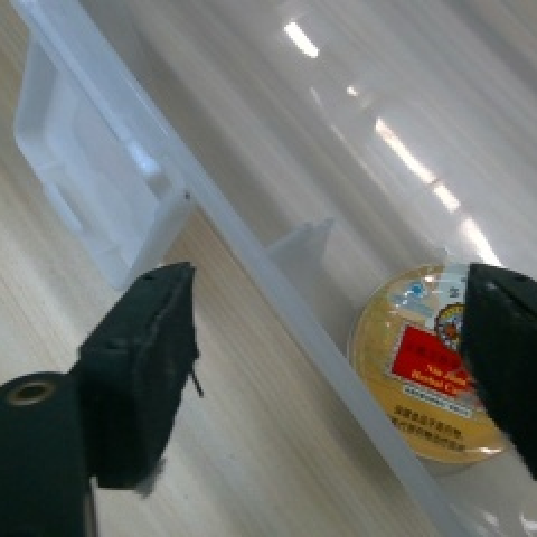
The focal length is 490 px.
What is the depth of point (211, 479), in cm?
18.5
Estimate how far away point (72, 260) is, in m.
0.20
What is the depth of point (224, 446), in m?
0.19
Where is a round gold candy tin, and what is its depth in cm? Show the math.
Position in the image: (406, 336)
Endpoints: (400, 276), (440, 461)
Size in the image = sqrt((440 - 400)^2 + (461 - 276)^2) = 189 px
Actual size ≈ 6.5 cm
Distance = focal length * actual size / size in the image = 490 * 6.5 / 189 = 16.9 cm
